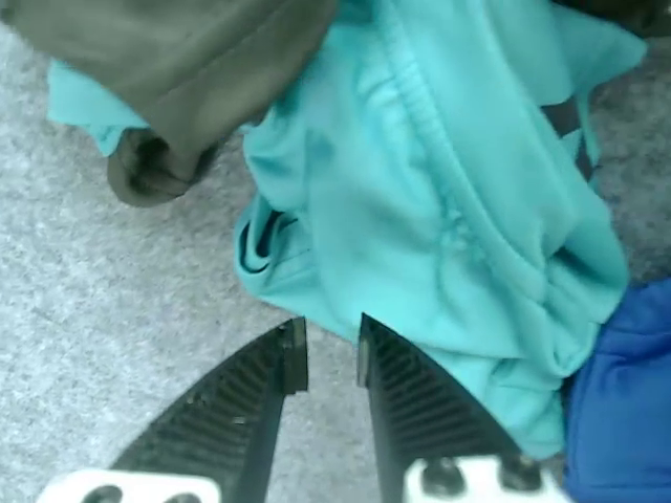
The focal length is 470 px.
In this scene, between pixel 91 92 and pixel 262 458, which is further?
pixel 91 92

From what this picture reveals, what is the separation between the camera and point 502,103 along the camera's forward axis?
11.7cm

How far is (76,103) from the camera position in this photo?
14.1cm

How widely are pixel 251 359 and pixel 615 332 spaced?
0.432 ft

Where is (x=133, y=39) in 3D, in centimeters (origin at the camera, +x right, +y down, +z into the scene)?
(-3.1, -3.4, 7.5)

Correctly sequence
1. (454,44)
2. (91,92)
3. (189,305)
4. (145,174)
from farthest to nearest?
1. (189,305)
2. (145,174)
3. (91,92)
4. (454,44)

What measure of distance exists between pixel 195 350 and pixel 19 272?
79mm

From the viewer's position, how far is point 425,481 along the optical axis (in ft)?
0.24

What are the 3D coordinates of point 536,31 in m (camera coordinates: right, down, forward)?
(0.054, -0.059, 0.126)

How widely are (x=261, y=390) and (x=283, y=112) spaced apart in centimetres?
7.9

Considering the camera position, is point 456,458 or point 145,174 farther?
point 145,174

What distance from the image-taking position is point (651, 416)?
0.17 m

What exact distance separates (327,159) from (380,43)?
1.29 inches

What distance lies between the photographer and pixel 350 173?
0.427 feet

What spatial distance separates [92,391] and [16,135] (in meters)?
0.11

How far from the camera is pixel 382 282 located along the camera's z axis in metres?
0.15

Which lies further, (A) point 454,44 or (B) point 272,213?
(B) point 272,213

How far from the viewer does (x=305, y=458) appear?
0.671 ft

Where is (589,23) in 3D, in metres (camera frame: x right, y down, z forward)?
(0.072, -0.064, 0.133)

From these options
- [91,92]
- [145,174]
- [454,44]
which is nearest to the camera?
[454,44]

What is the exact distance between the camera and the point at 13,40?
17.4 centimetres

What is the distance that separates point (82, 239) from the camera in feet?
0.62

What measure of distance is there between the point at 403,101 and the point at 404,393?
2.97 inches
